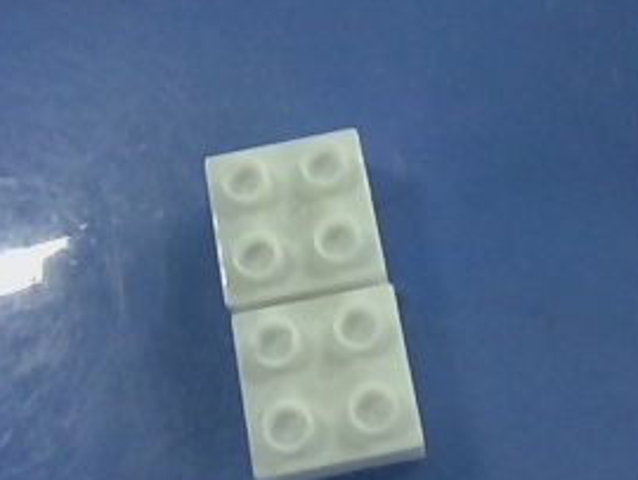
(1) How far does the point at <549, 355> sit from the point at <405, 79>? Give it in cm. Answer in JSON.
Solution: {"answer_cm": 7.0}
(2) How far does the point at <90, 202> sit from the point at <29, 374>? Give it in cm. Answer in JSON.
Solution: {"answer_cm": 3.9}
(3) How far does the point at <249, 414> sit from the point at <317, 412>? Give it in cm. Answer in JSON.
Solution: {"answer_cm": 1.3}
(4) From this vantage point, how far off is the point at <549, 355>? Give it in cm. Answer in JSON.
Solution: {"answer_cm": 22.5}
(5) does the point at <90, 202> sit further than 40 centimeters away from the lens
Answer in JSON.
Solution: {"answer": false}
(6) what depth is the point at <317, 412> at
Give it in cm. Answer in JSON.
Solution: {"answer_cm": 20.8}
